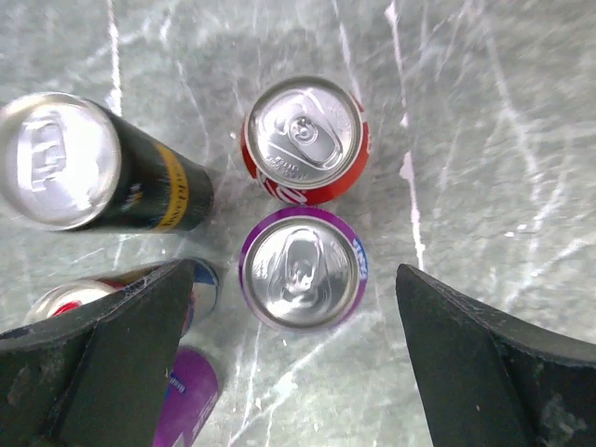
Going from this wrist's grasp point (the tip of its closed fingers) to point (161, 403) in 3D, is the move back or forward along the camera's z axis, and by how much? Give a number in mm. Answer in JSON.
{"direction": "back", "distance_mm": 33}

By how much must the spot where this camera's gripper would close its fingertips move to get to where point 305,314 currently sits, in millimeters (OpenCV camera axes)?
(3, 22, 18)

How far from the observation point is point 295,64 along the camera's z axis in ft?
0.926

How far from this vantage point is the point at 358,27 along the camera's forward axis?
280mm

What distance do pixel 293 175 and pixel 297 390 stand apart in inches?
7.47

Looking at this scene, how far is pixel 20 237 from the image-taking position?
29.4cm

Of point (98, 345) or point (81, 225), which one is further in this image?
point (81, 225)

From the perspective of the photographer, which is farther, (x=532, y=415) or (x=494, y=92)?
(x=494, y=92)

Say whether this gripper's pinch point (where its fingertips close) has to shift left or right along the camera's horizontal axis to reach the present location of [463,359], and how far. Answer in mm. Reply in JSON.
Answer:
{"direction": "right", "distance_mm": 38}

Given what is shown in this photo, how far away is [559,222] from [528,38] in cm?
14.1

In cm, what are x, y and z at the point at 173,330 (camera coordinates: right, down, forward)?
(-4.2, 3.6, 12.5)

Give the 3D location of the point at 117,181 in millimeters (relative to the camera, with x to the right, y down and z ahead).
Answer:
(-71, -18, 143)

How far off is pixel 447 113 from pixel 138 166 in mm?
227

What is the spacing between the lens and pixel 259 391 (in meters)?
0.284

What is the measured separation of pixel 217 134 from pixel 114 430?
0.234 metres

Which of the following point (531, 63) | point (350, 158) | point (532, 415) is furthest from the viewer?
point (531, 63)

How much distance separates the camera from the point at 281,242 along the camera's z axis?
16.7cm

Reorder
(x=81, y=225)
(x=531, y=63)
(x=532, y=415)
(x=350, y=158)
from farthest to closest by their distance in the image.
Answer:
(x=531, y=63)
(x=350, y=158)
(x=81, y=225)
(x=532, y=415)

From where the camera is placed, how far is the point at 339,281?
0.168m

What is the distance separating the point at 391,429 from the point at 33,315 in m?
0.253

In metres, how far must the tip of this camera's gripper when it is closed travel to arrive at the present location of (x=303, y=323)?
0.032

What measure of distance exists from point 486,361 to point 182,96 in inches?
11.04

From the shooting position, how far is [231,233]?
0.285m

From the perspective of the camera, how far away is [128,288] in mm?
111

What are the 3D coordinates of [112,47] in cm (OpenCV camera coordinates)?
(-14.8, -14.4, 29.0)

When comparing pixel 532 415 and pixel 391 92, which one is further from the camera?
pixel 391 92

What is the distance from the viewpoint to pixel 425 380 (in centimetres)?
11.1
